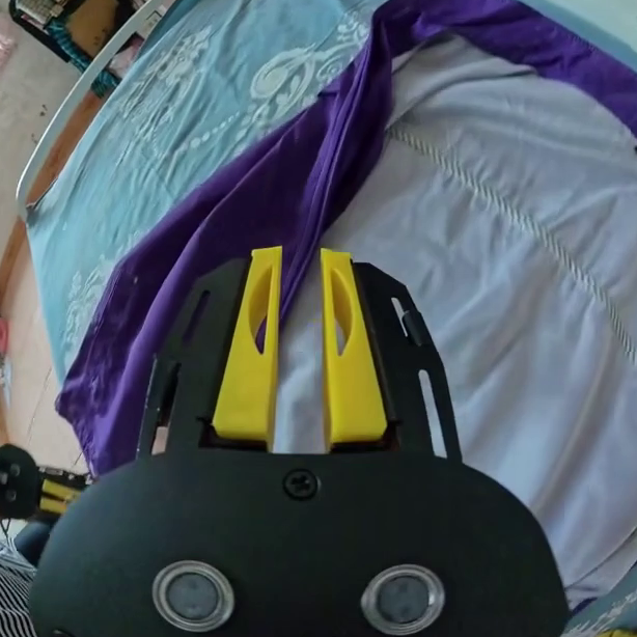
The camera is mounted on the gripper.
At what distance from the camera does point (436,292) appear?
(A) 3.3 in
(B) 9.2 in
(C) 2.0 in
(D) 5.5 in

B

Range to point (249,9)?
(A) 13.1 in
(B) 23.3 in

A

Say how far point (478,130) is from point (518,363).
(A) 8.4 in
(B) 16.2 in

A

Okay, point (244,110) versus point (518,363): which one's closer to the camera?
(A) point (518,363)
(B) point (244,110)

A

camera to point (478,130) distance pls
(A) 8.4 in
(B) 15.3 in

A

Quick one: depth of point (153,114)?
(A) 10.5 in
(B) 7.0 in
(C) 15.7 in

C

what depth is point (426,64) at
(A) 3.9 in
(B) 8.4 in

B

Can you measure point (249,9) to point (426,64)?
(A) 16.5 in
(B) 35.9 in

A

